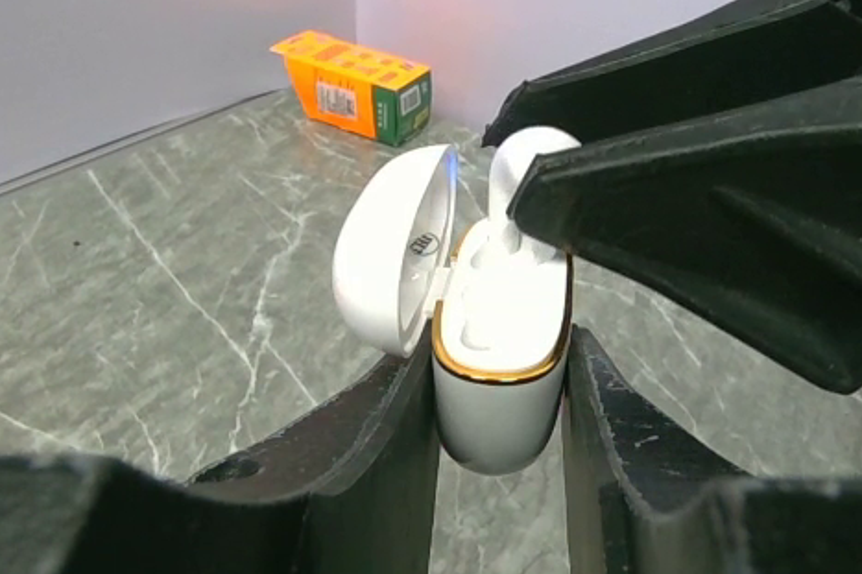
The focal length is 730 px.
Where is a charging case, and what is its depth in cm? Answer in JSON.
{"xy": [499, 307], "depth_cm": 12.4}
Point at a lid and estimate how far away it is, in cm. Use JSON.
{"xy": [397, 231], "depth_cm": 11.7}
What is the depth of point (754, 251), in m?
0.135
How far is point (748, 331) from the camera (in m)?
0.141
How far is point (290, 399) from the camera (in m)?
0.492
